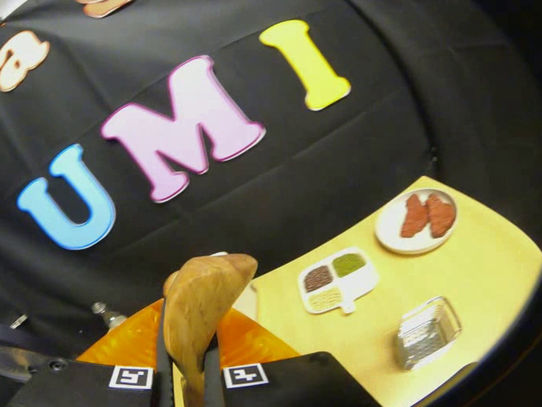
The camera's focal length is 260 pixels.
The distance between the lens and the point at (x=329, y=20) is sixty-four centimetres.
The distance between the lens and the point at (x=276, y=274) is sixty-nine centimetres.
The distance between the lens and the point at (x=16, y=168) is fifty centimetres.
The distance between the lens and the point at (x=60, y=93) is forty-nine centimetres.
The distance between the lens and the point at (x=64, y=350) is sixty-eight centimetres.
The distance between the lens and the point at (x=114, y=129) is fifty-seven centimetres.
